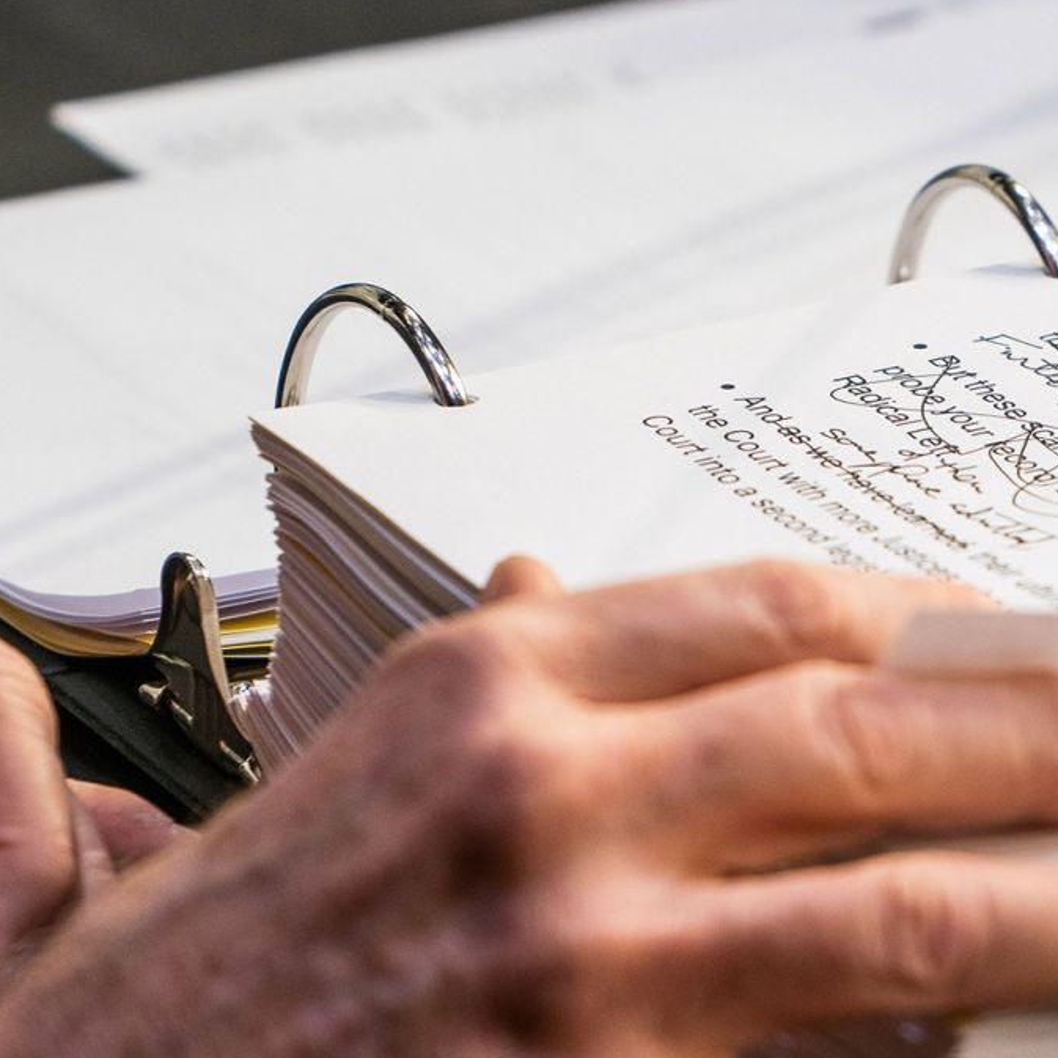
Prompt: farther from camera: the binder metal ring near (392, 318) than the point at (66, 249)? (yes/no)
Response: No

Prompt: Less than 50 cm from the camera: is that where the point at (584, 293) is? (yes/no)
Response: No

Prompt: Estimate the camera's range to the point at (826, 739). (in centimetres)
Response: 62.2 cm

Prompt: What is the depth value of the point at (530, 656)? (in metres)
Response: 0.635 m

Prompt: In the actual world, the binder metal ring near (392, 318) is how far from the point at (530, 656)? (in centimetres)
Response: 13.3 cm

